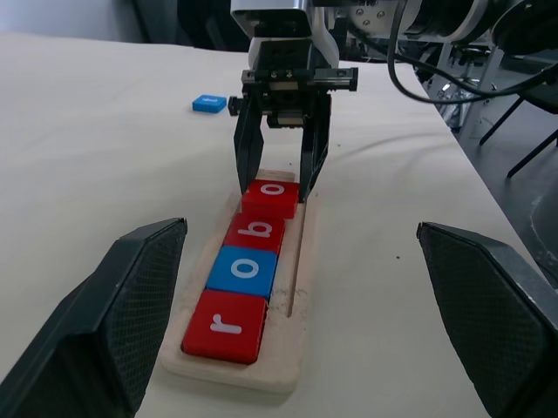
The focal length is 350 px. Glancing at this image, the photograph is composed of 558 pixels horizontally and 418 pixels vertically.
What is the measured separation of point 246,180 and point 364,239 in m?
0.09

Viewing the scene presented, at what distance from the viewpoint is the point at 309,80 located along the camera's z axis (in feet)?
0.70

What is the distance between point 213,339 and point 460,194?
23.1 centimetres

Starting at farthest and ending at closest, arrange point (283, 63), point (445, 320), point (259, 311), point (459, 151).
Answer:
point (459, 151), point (283, 63), point (259, 311), point (445, 320)

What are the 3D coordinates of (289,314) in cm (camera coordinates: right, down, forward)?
(0.5, 5.0, 16.5)

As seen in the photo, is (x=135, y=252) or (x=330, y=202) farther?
(x=330, y=202)

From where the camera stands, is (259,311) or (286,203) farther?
(286,203)

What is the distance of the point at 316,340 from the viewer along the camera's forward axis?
0.530 feet

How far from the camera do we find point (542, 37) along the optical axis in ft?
0.82

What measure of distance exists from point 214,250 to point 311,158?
0.274 ft

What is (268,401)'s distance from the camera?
0.454ft

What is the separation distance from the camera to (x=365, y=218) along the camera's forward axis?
0.24 meters

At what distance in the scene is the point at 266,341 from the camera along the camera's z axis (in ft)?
0.50

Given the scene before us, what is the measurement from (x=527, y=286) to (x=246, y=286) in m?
0.13

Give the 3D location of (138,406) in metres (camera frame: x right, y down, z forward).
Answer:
(-0.029, 0.040, 0.070)

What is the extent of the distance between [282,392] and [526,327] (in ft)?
0.34

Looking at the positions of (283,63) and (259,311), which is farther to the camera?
(283,63)

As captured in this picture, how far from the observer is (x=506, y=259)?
0.07 metres

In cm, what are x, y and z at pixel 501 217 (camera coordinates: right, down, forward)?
(16.6, 0.5, 25.6)

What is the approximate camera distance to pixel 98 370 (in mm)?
60

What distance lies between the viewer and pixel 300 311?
0.545ft

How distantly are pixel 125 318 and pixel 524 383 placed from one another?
2.91 inches

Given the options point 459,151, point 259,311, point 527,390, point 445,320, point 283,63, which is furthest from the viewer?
point 459,151
